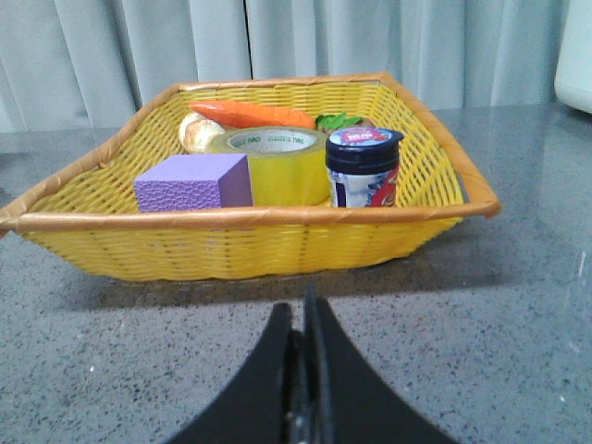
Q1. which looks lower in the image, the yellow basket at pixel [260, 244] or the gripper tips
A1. In the image, the gripper tips appear lower than the yellow basket at pixel [260, 244].

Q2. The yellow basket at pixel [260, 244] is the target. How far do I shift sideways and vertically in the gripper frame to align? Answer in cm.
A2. It's 2.3 centimeters to the left and 4.0 centimeters down.

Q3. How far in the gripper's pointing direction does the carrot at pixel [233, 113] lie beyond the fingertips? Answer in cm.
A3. That'd be 40.8 centimeters.

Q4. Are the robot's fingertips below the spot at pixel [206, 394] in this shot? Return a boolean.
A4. False.

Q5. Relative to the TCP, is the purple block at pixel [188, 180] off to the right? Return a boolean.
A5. False

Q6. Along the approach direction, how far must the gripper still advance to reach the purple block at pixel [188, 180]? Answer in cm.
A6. Looks like 17.8 centimeters.

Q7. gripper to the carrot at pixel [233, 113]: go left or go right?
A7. Left!

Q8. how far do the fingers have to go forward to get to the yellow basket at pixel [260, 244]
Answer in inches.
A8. 5.6 inches forward.

